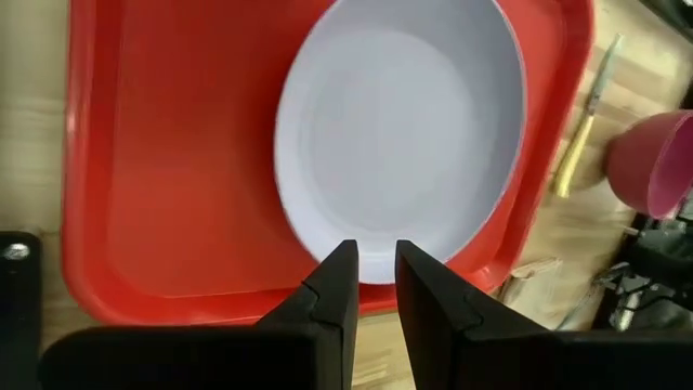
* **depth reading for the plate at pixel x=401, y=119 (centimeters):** 31
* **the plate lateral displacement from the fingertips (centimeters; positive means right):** 3
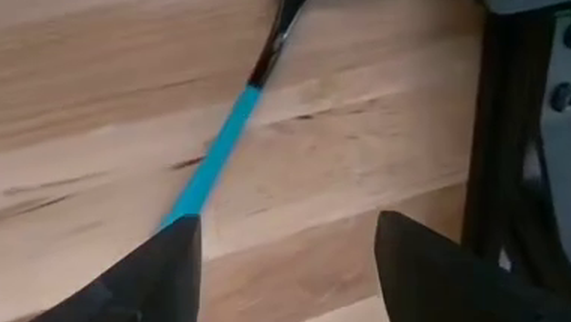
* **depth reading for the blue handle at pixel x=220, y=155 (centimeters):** 15
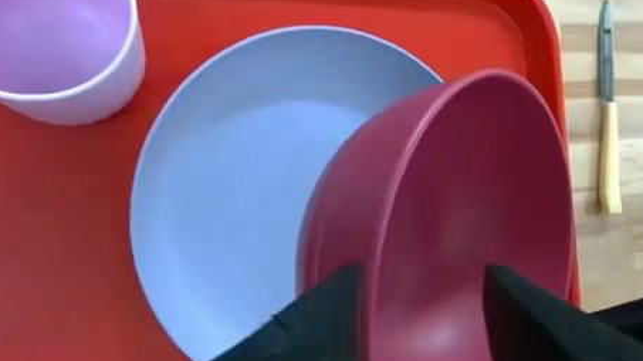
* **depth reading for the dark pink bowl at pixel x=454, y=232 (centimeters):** 21
